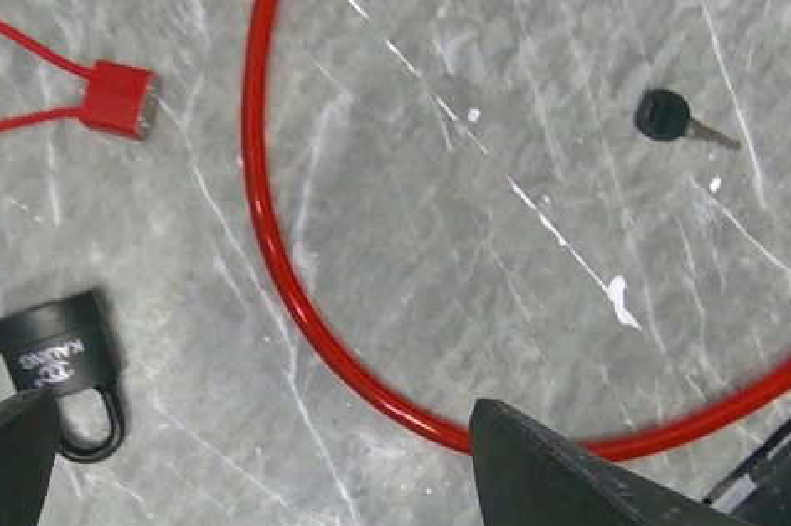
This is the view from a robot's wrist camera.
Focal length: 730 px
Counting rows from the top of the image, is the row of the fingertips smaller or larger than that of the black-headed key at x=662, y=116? The row number is larger for the fingertips.
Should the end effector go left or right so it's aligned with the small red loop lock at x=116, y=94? Left, I think.
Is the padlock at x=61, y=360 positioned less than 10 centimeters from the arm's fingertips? no
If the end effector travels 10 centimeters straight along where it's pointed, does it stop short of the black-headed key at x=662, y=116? yes
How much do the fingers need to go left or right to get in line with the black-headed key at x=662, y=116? Best guess: 20.6 centimeters to the right.
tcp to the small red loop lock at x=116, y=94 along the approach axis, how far About 23.5 centimeters.
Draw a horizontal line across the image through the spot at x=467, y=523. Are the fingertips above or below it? In the image, the fingertips are above the spot at x=467, y=523.
